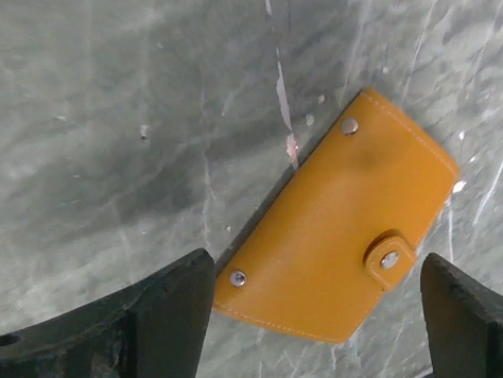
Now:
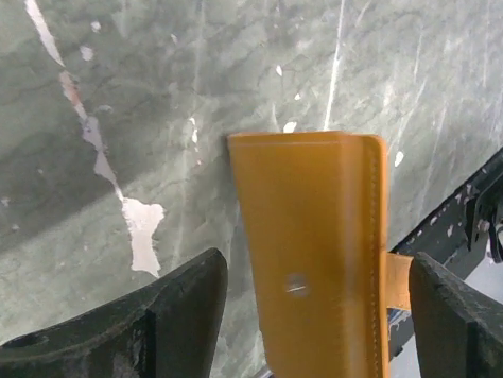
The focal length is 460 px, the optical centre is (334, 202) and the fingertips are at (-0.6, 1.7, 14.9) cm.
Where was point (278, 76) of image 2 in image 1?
[459, 141]
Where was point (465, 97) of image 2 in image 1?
out of view
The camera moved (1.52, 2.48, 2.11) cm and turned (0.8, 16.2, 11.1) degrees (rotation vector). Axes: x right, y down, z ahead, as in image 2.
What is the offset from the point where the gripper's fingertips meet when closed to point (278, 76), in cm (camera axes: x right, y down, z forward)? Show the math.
Match in image 1: (459, 141)
Lens distortion: small
With the camera's turn undone = (459, 141) rotated by (-0.8, -16.2, -11.1) degrees = (314, 140)
Shift in y = 140 − 76 = 64 px
Pixels from centre = 140 − 202 = -62 px
Depth = (focal length × move down − pixels from centre × move ahead) / shift = (460 × 2.48 − (-62) × 2.11) / 64 = (1140.8 − (-130.82)) / 64 = 1271.62 / 64 = 19.9 cm
Right of the camera = (x − centre x) × depth / focal length = (278 − 334) × 19.9 / 460 = -2.4 cm
Down from the camera = (y − centre y) × depth / focal length = (76 − 202) × 19.9 / 460 = -5.5 cm
From the fingertips = (right, down, depth) − fingertips = (-2.4, -5.5, 19.9) − (-0.6, 1.7, 14.9) = (-1.8, -7.2, 5.0) cm
Would closing now pinch that exact spot? no
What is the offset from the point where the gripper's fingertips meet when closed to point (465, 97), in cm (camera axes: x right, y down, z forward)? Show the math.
Match in image 1: out of view, so can't triangulate
Depth ≈ 34.8 cm
Right of the camera = (x − centre x) × depth / focal length = (465 − 334) × 34.8 / 460 = 9.9 cm
Down from the camera = (y − centre y) × depth / focal length = (97 − 202) × 34.8 / 460 = -7.9 cm
From the fingertips = (right, down, depth) − fingertips = (9.9, -7.9, 34.8) − (-0.6, 1.7, 14.9) = (10.5, -9.6, 19.9) cm
Would closing now pinch that exact spot? no
